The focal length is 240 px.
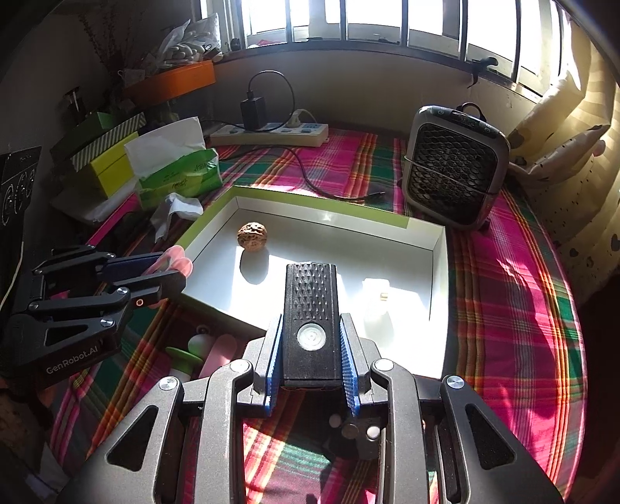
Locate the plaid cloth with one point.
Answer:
[515, 294]

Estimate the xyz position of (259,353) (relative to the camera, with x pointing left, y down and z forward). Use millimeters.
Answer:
(19, 37, 89)

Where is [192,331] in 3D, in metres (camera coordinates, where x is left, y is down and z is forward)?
(0.101, 0.062, 0.185)

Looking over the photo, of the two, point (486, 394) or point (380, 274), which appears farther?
point (380, 274)

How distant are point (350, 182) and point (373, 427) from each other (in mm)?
293

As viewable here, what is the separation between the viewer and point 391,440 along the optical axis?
0.05m

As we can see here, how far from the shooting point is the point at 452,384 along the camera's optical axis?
63 mm

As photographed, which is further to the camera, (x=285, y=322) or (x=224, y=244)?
(x=224, y=244)

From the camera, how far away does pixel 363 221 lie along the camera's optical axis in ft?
0.77

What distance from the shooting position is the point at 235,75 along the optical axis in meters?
0.49

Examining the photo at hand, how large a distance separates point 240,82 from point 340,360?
0.69 metres

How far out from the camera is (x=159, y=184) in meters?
0.29

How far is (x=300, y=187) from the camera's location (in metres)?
0.32

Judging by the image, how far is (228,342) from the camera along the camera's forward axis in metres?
0.16

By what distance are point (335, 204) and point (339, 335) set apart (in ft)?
0.52

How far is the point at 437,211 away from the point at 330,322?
0.21m

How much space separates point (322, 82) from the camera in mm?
454

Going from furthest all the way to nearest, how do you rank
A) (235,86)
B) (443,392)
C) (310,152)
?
(235,86) > (310,152) > (443,392)
